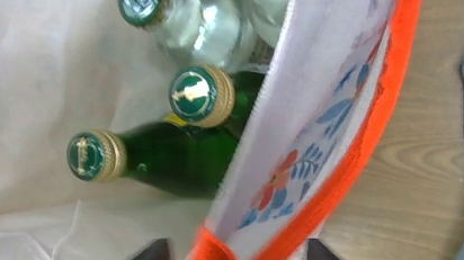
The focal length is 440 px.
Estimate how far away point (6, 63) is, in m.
0.23
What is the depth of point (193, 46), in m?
0.26
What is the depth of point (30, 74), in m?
0.24
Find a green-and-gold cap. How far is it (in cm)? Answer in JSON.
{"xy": [202, 93], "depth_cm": 19.8}
